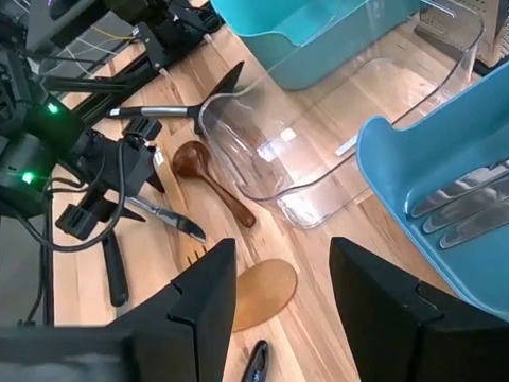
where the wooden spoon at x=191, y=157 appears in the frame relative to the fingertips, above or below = Above.
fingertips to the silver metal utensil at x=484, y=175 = 296 millimetres.
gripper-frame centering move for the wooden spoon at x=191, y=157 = Left 106 millimetres and down 75 millimetres.
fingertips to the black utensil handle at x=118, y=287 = 408 millimetres.
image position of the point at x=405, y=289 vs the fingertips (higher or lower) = Lower.
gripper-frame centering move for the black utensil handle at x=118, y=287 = Left 193 millimetres and down 221 millimetres.
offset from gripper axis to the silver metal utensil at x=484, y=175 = Right 204 millimetres and down 42 millimetres.
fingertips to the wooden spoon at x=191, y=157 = 419 millimetres.
